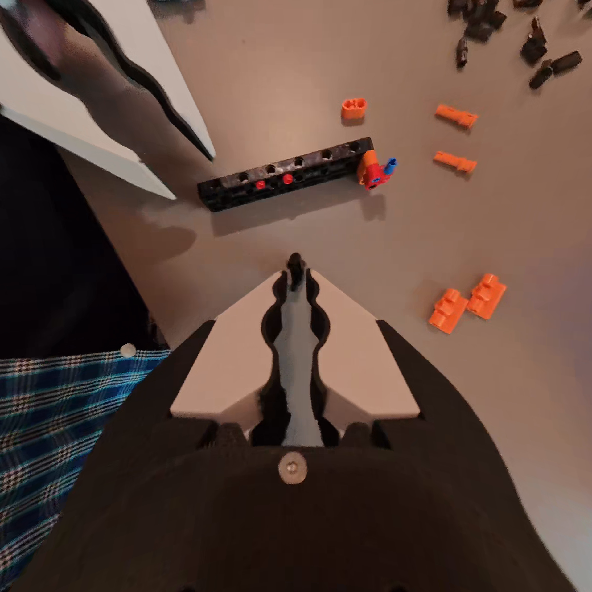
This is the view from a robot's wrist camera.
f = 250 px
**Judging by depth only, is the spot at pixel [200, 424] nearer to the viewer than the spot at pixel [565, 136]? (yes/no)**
Yes

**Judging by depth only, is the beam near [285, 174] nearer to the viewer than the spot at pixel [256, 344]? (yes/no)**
No

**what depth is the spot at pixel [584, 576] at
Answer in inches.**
6 inches

